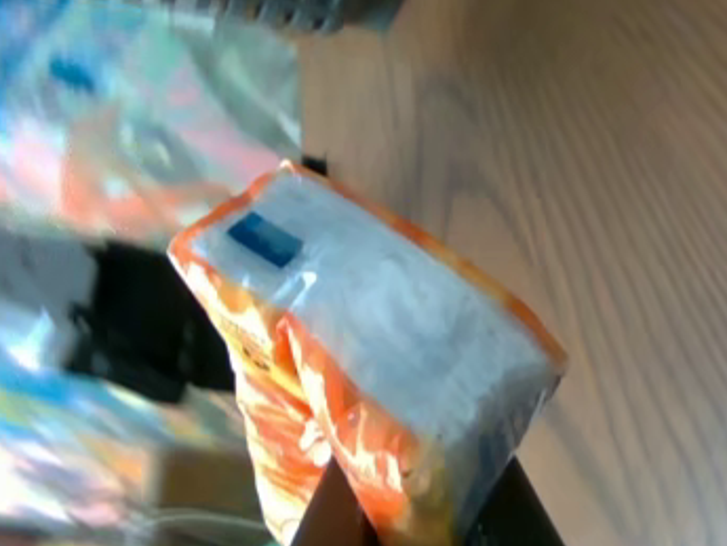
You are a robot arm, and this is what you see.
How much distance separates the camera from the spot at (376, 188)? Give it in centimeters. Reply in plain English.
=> The range from the camera to the spot at (376, 188) is 46.5 cm.
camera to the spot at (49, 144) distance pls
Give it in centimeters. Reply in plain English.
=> The depth at the spot at (49, 144) is 104.9 cm.
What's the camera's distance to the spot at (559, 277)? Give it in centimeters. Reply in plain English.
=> The spot at (559, 277) appears at a camera distance of 24.5 cm.
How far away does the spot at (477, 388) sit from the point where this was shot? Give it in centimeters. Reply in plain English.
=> The range from the camera to the spot at (477, 388) is 7.8 cm.
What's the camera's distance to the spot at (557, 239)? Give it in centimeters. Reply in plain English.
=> The spot at (557, 239) lies at roughly 25.0 cm from the camera.
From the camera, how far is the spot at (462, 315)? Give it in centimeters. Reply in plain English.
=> From the lens, the spot at (462, 315) is about 8.6 cm away.
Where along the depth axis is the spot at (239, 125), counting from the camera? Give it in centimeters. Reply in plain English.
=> The spot at (239, 125) sits 105.5 cm from the camera.
